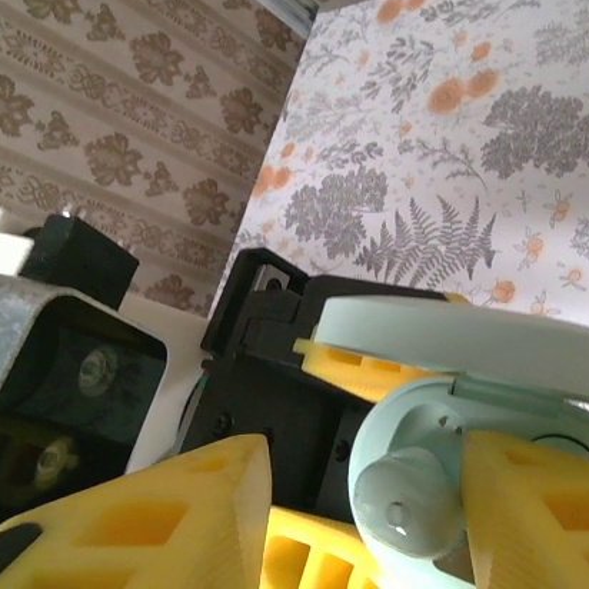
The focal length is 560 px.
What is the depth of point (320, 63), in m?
0.736
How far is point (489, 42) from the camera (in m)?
0.551
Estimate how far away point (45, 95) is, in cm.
62.3
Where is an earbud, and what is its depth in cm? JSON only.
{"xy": [406, 503], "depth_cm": 8.9}
